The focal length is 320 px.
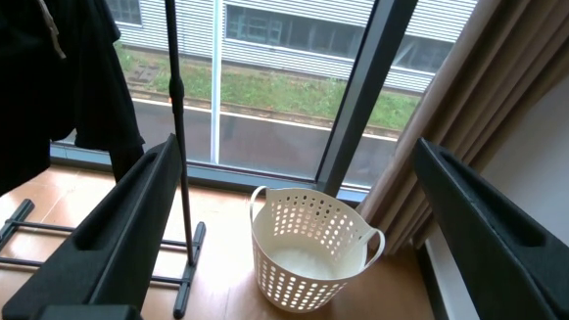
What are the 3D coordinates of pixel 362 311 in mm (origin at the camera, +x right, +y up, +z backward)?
(304, -596, -1237)

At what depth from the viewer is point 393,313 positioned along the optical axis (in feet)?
4.119

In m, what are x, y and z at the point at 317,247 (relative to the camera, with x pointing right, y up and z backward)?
(0.134, -0.365, -1.323)

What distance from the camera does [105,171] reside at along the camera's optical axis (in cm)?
163.5

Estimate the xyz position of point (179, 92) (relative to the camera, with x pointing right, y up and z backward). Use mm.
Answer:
(-281, 179, -829)

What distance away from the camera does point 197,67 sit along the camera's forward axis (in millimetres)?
1405

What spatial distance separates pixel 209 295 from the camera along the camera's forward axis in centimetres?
117.0

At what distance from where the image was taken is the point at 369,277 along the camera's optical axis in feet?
4.435

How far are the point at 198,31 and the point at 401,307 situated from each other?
1.401 m

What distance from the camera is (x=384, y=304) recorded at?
4.185ft

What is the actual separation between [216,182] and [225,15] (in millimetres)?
764

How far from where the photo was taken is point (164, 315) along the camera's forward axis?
108.8cm

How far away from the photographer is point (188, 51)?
4.435 feet

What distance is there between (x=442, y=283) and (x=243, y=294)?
0.810 meters

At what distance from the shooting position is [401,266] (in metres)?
1.420
